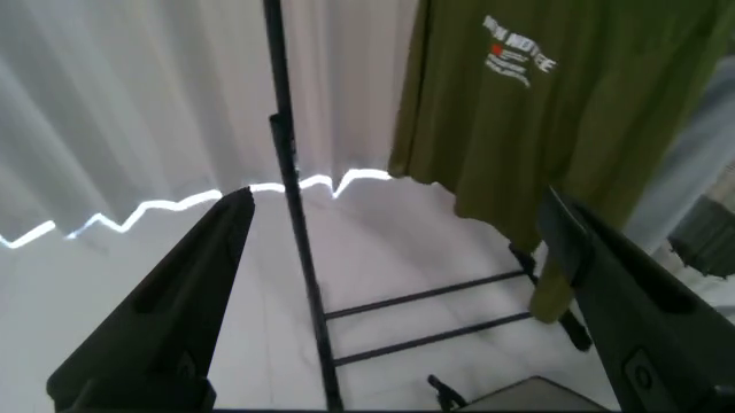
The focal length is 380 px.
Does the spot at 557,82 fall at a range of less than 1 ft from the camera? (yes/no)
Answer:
No.
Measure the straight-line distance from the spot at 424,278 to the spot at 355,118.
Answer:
2.1 ft.
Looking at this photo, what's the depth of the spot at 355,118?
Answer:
4.5 ft.
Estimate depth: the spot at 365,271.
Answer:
4.1 ft.
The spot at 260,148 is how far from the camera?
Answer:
4.5 ft.
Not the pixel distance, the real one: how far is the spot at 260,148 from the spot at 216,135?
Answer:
0.5 ft.
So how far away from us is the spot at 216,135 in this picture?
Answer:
4.1 ft.
